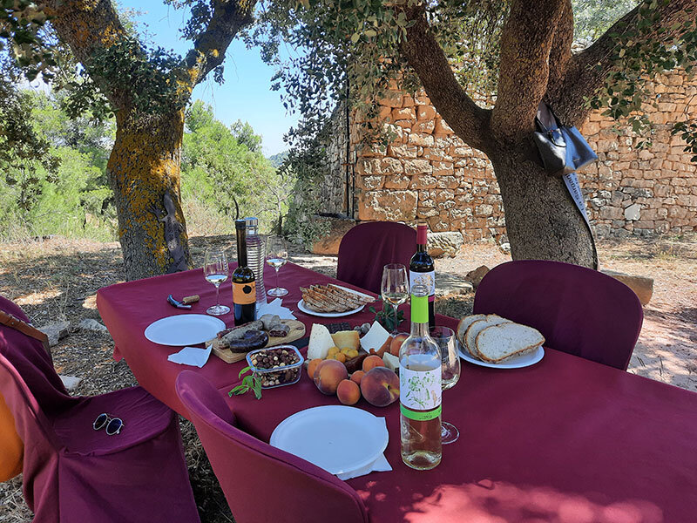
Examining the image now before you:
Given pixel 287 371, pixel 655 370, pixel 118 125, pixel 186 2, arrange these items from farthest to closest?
pixel 186 2, pixel 118 125, pixel 655 370, pixel 287 371

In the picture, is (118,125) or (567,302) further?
(118,125)

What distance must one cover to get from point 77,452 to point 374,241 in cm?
184

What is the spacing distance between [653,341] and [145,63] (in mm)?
4708

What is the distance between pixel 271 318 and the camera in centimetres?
157

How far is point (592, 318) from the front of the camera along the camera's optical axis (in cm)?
156

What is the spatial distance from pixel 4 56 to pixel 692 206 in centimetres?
1008

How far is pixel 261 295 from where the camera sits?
75.8 inches

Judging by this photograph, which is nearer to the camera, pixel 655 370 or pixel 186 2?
pixel 655 370

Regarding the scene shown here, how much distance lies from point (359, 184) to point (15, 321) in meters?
4.77

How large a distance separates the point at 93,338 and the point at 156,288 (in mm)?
1651

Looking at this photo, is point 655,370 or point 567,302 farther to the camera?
point 655,370

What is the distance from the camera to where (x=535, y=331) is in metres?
1.40

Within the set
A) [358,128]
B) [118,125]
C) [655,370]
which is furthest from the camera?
[358,128]

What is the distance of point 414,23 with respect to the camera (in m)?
2.33

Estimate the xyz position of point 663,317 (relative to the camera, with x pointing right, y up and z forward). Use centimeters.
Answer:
(308, -55, 418)

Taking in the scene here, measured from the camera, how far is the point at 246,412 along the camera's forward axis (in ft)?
3.55

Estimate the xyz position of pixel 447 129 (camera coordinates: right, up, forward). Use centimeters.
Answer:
(145, 193, 626)

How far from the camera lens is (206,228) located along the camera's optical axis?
865 cm

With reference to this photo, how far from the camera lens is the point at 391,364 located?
1.19m

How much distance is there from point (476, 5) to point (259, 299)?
9.91ft

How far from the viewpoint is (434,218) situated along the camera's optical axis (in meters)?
6.47

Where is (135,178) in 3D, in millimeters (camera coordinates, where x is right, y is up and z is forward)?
(-1801, 703, 3617)
